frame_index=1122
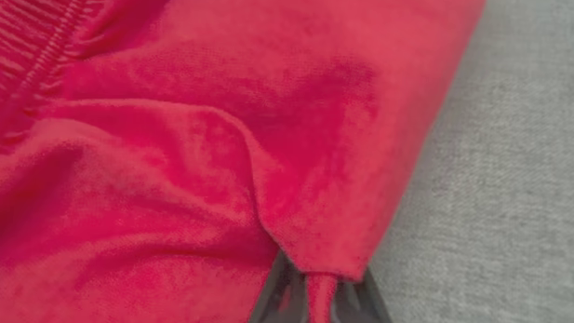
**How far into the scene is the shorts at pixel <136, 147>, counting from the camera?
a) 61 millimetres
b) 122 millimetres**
b) 122 millimetres

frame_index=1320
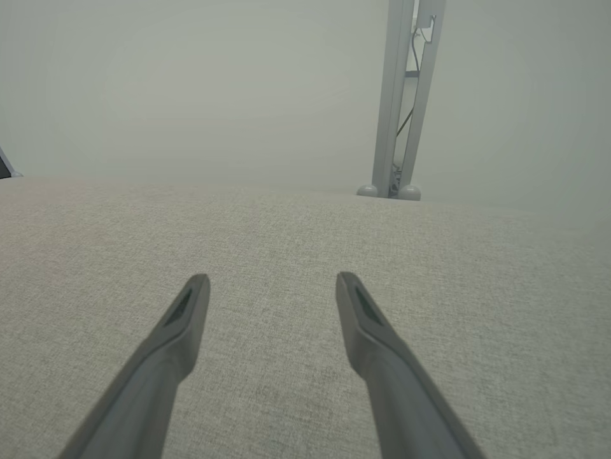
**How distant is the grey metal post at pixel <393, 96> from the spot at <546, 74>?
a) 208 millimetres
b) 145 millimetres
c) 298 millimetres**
a) 208 millimetres

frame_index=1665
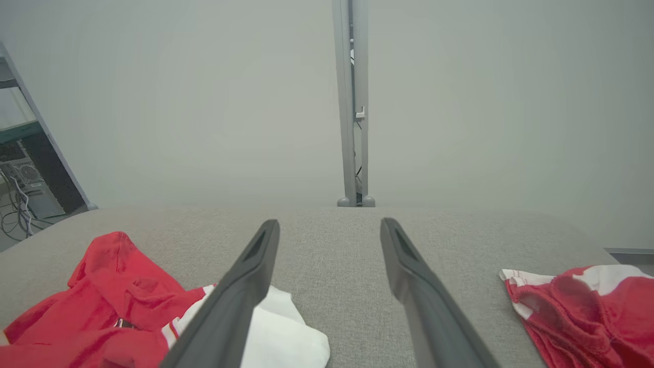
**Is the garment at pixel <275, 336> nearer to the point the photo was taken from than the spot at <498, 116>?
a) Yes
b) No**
a) Yes

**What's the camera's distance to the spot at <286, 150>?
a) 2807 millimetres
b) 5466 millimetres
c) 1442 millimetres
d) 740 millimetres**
d) 740 millimetres

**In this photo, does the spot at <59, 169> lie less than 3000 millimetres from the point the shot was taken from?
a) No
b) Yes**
b) Yes

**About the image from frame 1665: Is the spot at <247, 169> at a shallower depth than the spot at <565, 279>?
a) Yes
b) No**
b) No

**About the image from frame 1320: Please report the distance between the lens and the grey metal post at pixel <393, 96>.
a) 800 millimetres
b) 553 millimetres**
b) 553 millimetres

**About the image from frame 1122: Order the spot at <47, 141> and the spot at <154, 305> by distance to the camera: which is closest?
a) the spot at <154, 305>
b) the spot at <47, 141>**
a) the spot at <154, 305>

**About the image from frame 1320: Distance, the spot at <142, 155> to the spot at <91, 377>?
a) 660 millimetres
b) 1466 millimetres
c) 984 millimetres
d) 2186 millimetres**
a) 660 millimetres

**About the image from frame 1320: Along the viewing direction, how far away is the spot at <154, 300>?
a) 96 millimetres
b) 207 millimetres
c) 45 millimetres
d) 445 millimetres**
b) 207 millimetres

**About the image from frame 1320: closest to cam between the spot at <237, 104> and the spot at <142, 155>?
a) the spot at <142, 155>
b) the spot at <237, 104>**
b) the spot at <237, 104>

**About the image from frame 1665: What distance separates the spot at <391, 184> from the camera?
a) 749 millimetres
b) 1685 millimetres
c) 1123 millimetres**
a) 749 millimetres

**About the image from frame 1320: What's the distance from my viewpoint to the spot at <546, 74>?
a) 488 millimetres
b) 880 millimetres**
a) 488 millimetres

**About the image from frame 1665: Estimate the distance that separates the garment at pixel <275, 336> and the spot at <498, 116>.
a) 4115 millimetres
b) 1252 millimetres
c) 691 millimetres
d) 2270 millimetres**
c) 691 millimetres

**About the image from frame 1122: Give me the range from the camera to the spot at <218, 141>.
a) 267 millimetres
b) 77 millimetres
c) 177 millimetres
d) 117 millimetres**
d) 117 millimetres

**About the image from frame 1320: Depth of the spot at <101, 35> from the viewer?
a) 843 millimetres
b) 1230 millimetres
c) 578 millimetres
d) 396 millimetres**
c) 578 millimetres

